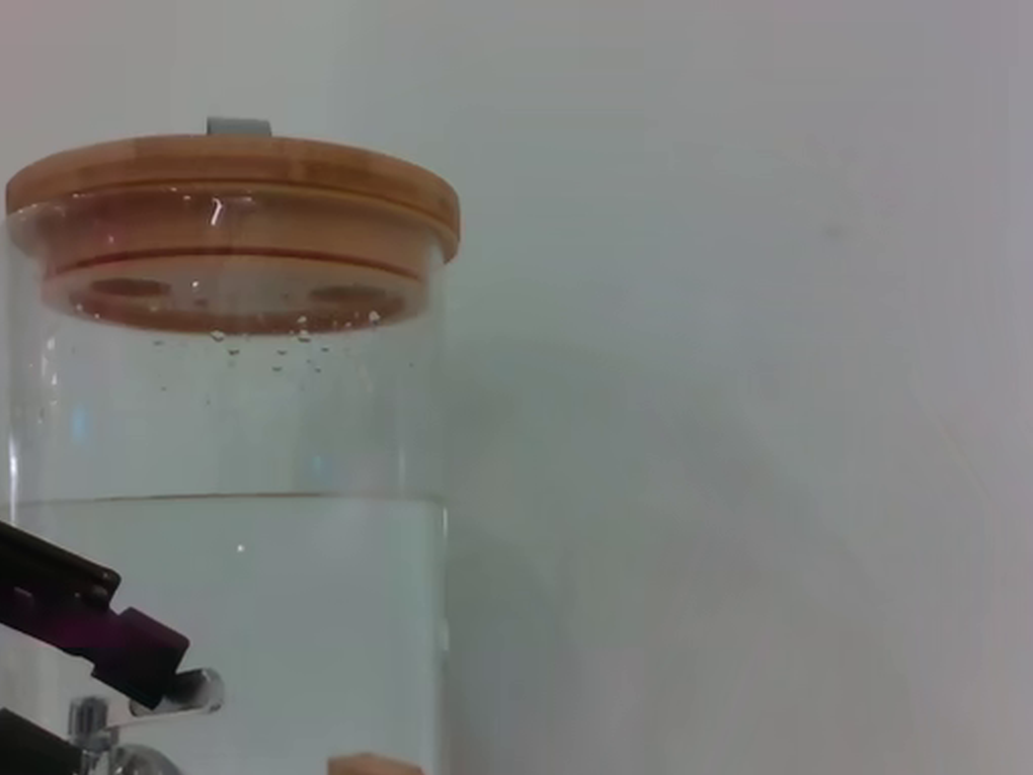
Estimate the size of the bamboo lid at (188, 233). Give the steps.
True size ≈ 14.3 cm
Edge pixels: (13, 233), (458, 233)
Size in the image = 458 − 13 = 445 px
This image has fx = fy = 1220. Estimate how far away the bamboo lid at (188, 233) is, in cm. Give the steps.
Depth = focal length × true size ÷ size in the image = 1220 × 14.3 ÷ 445 = 39.2 cm
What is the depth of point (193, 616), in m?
0.357
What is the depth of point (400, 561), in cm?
38.2
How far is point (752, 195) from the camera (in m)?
0.446
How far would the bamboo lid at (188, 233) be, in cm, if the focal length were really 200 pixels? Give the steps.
Depth = focal length × true size ÷ size in the image = 200 × 14.3 ÷ 445 = 6.4 cm
